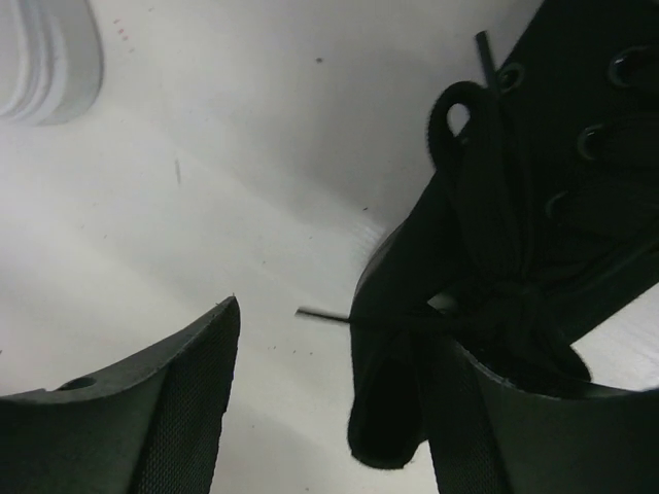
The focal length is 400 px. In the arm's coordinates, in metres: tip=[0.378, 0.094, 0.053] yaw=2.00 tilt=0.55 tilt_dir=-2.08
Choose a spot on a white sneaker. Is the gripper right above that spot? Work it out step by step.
White sneaker: at (51, 56)
Going straight down, the gripper lands at: (354, 256)
Error right in the picture ≈ -0.118 m
Error up in the picture ≈ 0.084 m
Picture right, in the arm's axes = (cos(yaw), sin(yaw)) = (cos(2.00), sin(2.00)) = (-0.416, 0.909)
Picture up, in the arm's axes = (-sin(yaw), cos(yaw)) = (-0.909, -0.416)
Move = error right × picture right + error up × picture up = -0.118 × (-0.416, 0.909) + 0.084 × (-0.909, -0.416) = (-0.027, -0.142) m
Goal = tip + move = (0.378, 0.094) + (-0.027, -0.142) = (0.351, -0.048) m
Distance to move = √((-0.027)² + (-0.142)²) = 0.145 m
Lined up (within 0.02 m)? 0.145 ≥ 0.02, so no
